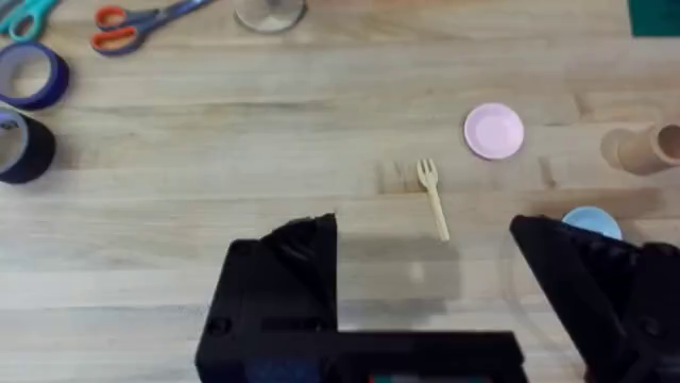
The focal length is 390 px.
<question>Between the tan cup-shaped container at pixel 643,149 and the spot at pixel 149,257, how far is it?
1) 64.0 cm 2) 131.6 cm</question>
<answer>1</answer>
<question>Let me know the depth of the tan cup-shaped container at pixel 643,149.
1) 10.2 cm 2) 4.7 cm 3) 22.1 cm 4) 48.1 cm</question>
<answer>4</answer>
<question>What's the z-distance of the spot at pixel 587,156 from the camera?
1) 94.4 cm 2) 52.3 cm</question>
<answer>2</answer>
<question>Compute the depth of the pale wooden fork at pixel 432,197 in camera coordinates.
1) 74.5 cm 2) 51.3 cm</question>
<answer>2</answer>
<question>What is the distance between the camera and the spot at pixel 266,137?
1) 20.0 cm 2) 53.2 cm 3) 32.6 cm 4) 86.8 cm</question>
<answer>2</answer>
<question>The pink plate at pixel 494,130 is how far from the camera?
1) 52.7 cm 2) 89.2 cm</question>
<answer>1</answer>
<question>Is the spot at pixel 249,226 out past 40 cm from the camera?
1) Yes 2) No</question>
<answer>1</answer>
